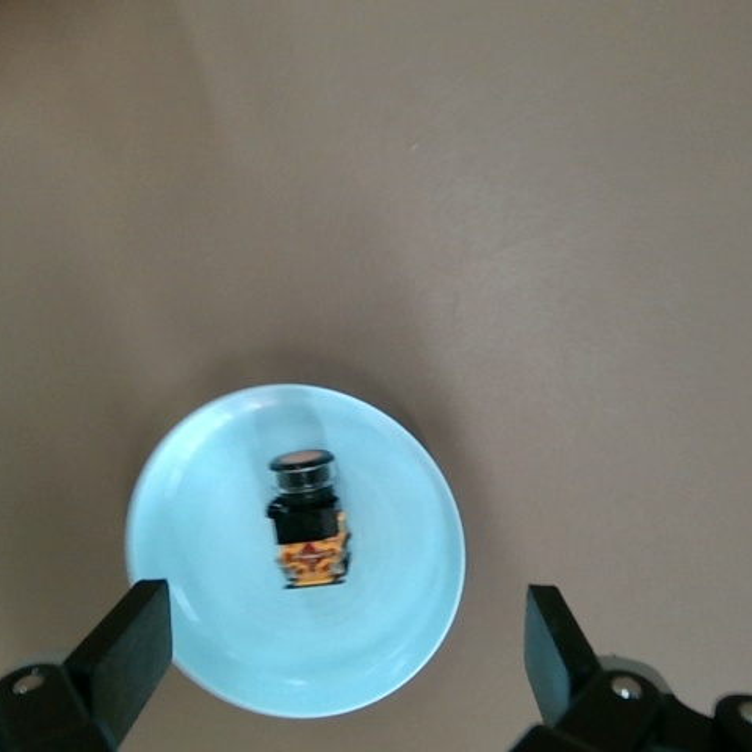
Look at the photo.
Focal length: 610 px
[request] What up/down adjustment of the end effector, in its own frame, centers it on the light blue plate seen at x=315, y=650, in centimetres? A rough figure will do. Digits only. Positive means down.
[reply] 11
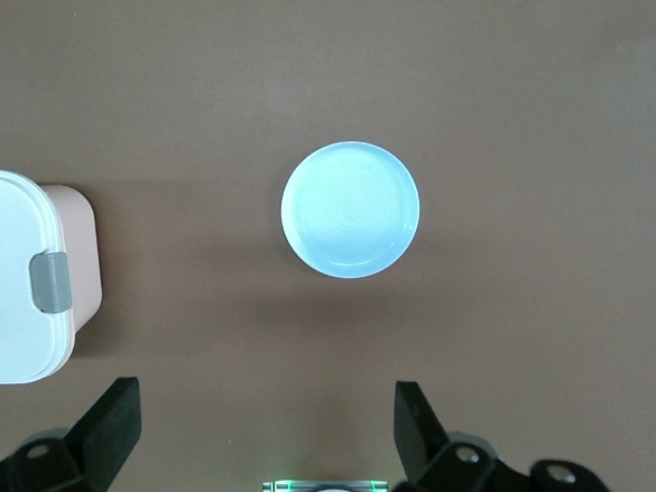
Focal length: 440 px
[request] What up/down adjustment of the end effector, in its own frame, centers it on the light blue plate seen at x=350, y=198, in centimetres? A rough figure will do. Digits only. Use signs: + is down.
[reply] -6
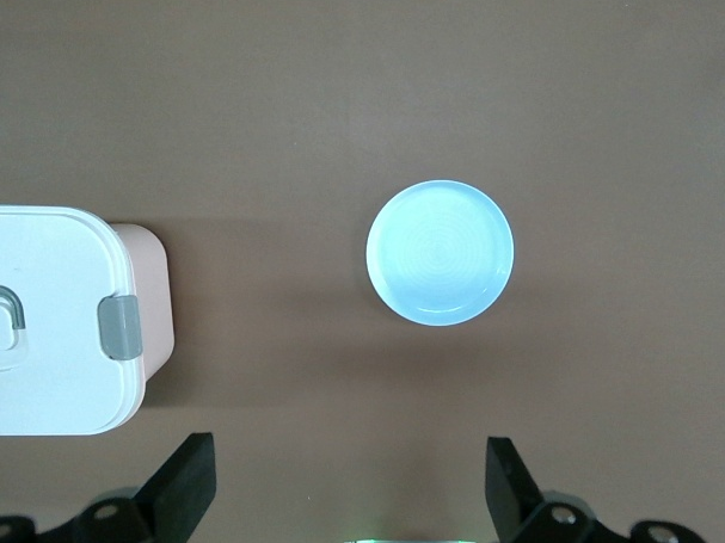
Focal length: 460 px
[request] What up/down adjustment of the end effector, in its own frame, centers it on the light blue plate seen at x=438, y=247, in centimetres? A rough figure will do. Digits only. Count down as positive.
[reply] -5
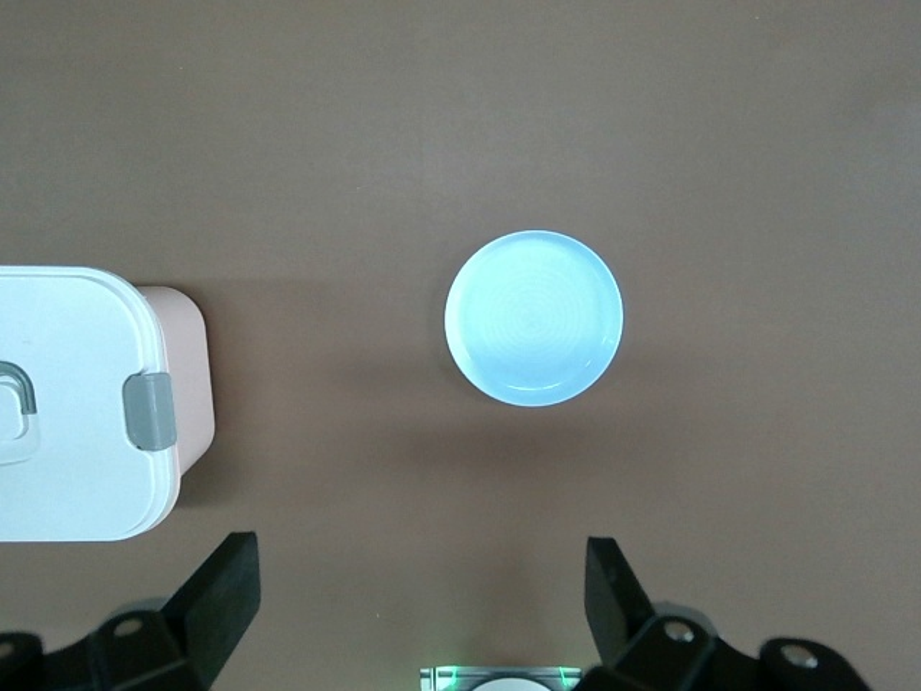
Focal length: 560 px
[request] What up/down adjustment of the end effector, in its own frame, centers it on the light blue plate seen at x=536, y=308, in centimetres? A rough figure will do. Digits only. Count down as positive.
[reply] -5
